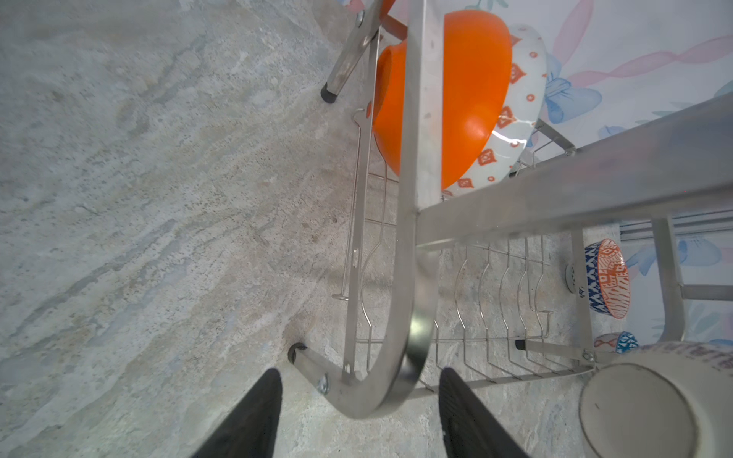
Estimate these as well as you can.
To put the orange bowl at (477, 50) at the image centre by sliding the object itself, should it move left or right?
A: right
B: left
B
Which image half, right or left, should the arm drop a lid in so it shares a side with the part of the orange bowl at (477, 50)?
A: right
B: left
A
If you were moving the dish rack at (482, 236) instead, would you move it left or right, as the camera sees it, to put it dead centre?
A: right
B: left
B
